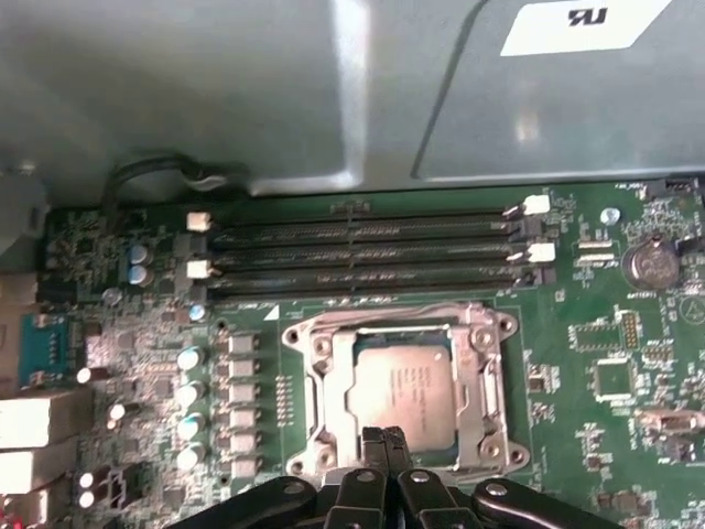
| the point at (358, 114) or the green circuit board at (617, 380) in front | the point at (358, 114) |
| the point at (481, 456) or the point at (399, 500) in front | the point at (399, 500) |
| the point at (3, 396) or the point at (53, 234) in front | the point at (3, 396) |
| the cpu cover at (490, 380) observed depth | 0.184 m |
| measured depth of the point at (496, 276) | 0.192 m |
